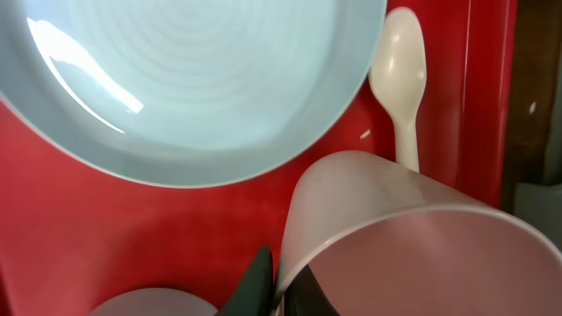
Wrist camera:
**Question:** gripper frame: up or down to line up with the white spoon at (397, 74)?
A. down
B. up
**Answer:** B.

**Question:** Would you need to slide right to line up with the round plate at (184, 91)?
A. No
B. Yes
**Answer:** A.

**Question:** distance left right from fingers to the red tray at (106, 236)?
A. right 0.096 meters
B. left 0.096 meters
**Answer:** B.

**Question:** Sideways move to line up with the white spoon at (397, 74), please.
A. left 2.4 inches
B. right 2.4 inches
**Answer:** B.

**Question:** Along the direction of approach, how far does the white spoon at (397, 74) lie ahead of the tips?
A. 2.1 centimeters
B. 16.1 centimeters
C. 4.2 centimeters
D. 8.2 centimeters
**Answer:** D.

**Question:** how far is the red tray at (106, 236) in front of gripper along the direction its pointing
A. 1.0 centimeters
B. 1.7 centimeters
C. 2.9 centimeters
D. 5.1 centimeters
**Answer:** D.

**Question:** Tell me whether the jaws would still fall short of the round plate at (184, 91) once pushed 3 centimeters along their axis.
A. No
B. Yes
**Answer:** B.

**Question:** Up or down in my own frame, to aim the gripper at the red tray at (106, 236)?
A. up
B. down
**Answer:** B.

